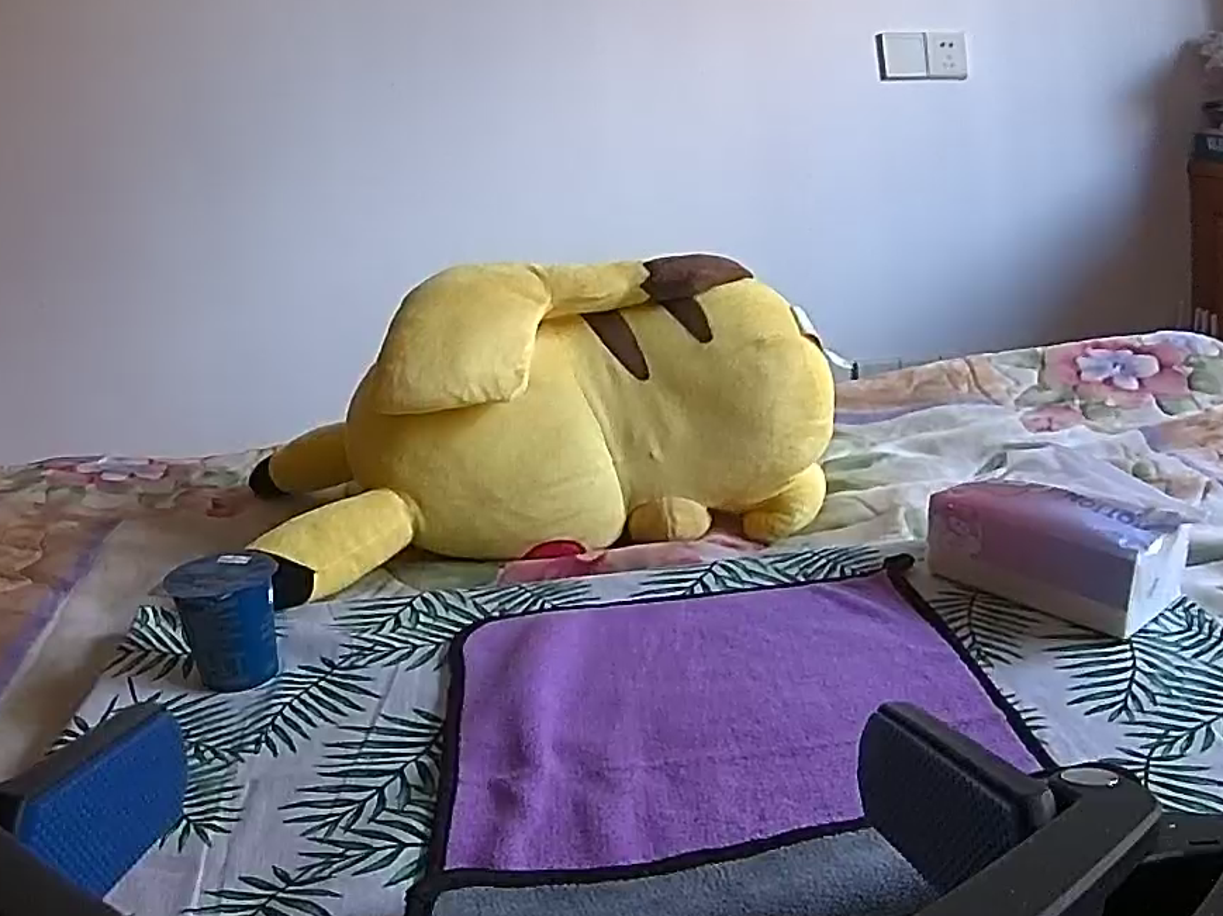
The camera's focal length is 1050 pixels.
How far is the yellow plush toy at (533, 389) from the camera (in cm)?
80.7
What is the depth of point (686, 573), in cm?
69.6
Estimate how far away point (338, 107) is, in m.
1.709
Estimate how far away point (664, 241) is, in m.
1.781
